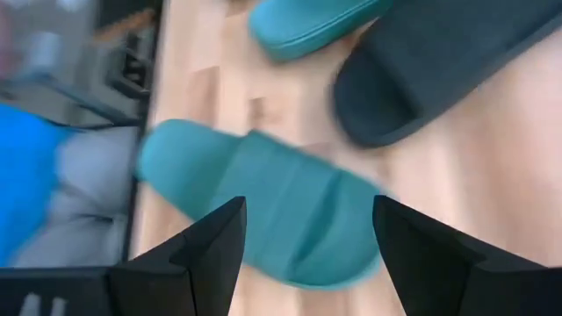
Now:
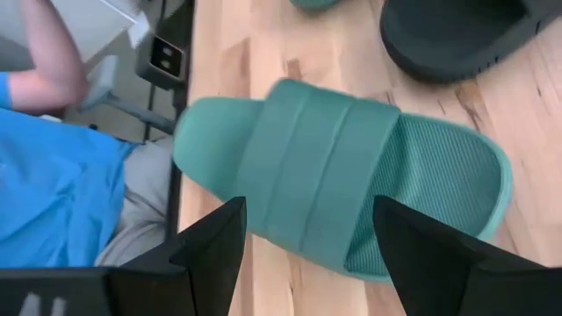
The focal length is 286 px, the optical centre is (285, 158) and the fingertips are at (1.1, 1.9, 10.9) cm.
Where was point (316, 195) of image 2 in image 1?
[272, 224]
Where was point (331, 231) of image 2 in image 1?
[280, 248]
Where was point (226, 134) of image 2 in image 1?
[194, 158]
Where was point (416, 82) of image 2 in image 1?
[351, 139]
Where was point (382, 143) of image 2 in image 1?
[321, 191]
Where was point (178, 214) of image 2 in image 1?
[136, 222]
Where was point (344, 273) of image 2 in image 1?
[285, 282]
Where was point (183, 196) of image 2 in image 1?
[145, 205]
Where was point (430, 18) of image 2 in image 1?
[365, 98]
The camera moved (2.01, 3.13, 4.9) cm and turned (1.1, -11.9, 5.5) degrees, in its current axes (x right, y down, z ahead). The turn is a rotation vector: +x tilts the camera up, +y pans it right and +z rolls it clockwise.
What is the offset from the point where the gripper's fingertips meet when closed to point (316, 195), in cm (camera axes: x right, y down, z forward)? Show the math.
Match in image 1: (272, 224)
Lens distortion: small
Corrected for the turn = (272, 224) rotated by (-1.1, 11.9, -5.5) degrees = (339, 229)
Shift in y = 229 - 195 = 34 px
Pixels from centre = 229 - 158 = 71 px
Depth = (focal length × move down - pixels from centre × move ahead) / shift = (286 × 3.13 - 71 × 4.9) / 34 = (895.18 - 347.9) / 34 = 547.28 / 34 = 16.1 cm
Right of the camera = (x - centre x) × depth / focal length = (316 - 285) × 16.1 / 286 = 1.7 cm
Down from the camera = (y - centre y) × depth / focal length = (195 - 158) × 16.1 / 286 = 2.1 cm
From the fingertips = (right, down, depth) - fingertips = (1.7, 2.1, 16.1) - (1.1, 1.9, 10.9) = (0.6, 0.2, 5.2) cm
Between the fingers? no
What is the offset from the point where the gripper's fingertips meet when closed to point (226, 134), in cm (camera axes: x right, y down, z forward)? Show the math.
Match in image 1: (194, 158)
Lens distortion: small
Corrected for the turn = (194, 158) rotated by (-1.1, 11.9, -5.5) degrees = (257, 169)
Shift in y = 169 - 134 = 35 px
Pixels from centre = 169 - 158 = 11 px
Depth = (focal length × move down - pixels from centre × move ahead) / shift = (286 × 3.13 - 11 × 4.9) / 35 = (895.18 - 53.9) / 35 = 841.28 / 35 = 24.0 cm
Right of the camera = (x - centre x) × depth / focal length = (226 - 285) × 24.0 / 286 = -5.0 cm
Down from the camera = (y - centre y) × depth / focal length = (134 - 158) × 24.0 / 286 = -2.0 cm
From the fingertips = (right, down, depth) - fingertips = (-5.0, -2.0, 24.0) - (1.1, 1.9, 10.9) = (-6.1, -3.9, 13.1) cm
Between the fingers? no
